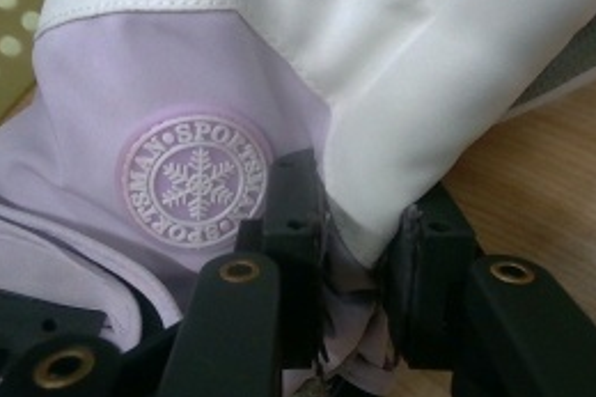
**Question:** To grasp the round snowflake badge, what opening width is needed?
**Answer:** ~24 millimetres.

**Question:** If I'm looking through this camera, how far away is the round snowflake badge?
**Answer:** ~86 millimetres.

